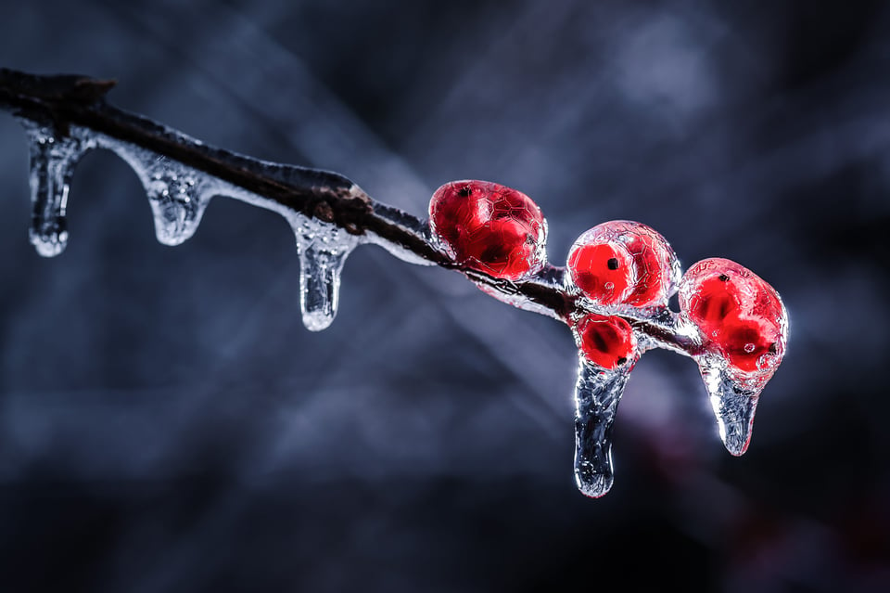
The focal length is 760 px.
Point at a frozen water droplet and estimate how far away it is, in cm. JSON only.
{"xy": [595, 425], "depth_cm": 8.0}
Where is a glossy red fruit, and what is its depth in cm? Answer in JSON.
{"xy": [489, 227], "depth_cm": 7.5}
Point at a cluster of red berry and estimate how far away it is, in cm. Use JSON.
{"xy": [613, 277], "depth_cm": 7.3}
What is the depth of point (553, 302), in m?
0.079
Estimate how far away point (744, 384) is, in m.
0.076
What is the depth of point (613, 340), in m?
0.077
